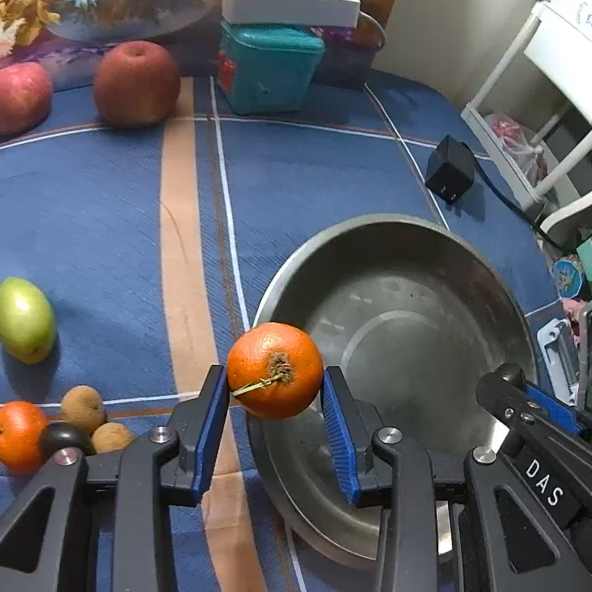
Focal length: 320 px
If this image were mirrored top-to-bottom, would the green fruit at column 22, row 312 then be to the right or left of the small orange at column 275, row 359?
left

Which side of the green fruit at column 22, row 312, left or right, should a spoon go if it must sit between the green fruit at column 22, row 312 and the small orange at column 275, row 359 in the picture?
right

